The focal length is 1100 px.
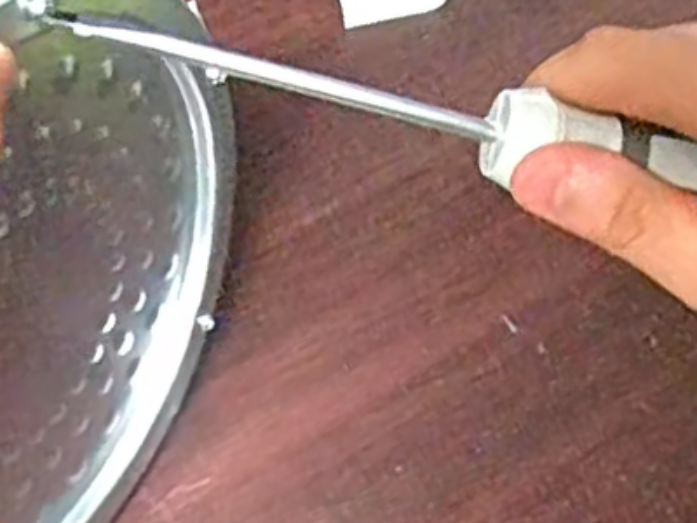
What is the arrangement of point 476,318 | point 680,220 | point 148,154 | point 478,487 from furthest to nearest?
point 476,318, point 478,487, point 148,154, point 680,220

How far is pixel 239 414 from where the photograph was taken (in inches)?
15.64

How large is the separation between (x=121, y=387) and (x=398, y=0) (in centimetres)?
25.8

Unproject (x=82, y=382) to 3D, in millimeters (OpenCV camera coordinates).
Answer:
(-78, 35, 322)

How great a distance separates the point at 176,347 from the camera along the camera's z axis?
14.23 inches

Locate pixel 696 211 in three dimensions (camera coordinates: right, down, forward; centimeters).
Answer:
(7.3, -1.0, 22.9)

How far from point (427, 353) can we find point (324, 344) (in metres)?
0.039

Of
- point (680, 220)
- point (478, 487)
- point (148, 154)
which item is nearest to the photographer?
point (680, 220)

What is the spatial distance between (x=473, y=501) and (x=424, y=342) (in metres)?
0.066

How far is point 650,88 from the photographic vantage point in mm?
232

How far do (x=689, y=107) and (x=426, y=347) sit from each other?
0.664 feet

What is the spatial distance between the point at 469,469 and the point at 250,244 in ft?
0.412

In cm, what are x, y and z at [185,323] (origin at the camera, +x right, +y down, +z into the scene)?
(-5.4, 2.0, 36.2)

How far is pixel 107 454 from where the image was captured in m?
0.342

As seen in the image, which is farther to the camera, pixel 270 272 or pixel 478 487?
pixel 270 272

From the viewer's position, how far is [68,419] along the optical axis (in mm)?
321

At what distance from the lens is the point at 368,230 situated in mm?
441

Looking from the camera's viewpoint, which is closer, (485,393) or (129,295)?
(129,295)

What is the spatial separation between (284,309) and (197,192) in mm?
88

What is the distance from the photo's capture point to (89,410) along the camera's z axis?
0.330m

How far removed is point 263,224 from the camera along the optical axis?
44.1 cm

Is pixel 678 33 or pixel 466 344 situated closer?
pixel 678 33

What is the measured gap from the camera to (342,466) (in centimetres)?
38.7
